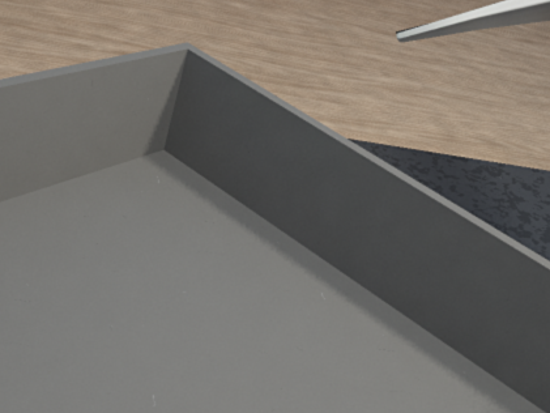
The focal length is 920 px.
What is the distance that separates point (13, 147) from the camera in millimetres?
484

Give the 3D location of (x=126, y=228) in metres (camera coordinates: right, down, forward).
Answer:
(-0.082, 0.012, 0.509)

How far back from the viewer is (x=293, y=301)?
49.3 cm

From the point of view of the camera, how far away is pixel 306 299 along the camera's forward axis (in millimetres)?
497

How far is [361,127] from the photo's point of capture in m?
2.367

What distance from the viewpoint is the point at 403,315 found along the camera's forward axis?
0.509 m

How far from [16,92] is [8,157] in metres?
0.039

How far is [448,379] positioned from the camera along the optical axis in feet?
1.551

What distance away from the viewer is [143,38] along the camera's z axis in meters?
2.471

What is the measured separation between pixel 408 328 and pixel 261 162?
0.424ft

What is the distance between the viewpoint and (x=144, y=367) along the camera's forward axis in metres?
0.422

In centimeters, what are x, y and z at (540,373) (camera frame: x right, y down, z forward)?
(13.4, 8.4, 46.7)

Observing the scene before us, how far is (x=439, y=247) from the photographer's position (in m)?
0.483

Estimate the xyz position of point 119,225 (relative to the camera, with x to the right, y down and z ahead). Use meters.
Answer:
(-0.085, 0.010, 0.509)
